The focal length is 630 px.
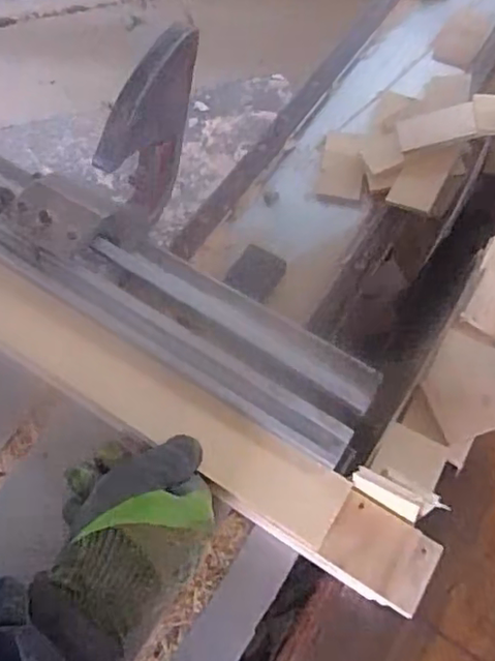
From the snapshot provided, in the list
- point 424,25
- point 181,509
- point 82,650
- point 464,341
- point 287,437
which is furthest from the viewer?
point 424,25

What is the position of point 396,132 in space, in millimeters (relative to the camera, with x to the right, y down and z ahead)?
(179, -246, 779)

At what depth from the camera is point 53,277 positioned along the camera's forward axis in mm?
481

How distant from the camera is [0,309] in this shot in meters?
0.49

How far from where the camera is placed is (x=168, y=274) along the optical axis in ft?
1.65

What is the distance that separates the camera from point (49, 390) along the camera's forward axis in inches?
18.97

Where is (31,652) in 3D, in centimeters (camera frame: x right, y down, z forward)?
(-11.0, 16.0, 31.7)

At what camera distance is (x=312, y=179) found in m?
0.78

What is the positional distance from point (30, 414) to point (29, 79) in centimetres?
103.0

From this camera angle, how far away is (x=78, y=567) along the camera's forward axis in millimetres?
347

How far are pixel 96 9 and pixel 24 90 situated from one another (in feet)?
0.81

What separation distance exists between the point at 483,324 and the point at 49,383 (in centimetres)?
34.9

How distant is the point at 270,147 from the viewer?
2.587ft

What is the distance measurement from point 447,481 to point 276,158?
0.46 m

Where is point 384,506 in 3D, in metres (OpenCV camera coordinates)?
(0.090, 0.116, 0.440)

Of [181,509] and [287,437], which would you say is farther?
[287,437]

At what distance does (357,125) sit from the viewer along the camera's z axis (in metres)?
0.83

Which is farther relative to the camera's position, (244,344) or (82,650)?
(244,344)

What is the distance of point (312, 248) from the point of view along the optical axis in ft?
2.42

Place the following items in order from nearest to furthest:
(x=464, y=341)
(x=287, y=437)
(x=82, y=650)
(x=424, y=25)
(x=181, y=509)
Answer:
(x=82, y=650)
(x=181, y=509)
(x=287, y=437)
(x=464, y=341)
(x=424, y=25)

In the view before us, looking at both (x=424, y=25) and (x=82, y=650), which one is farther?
(x=424, y=25)

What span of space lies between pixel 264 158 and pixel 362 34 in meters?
0.28

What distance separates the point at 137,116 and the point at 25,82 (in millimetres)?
1012
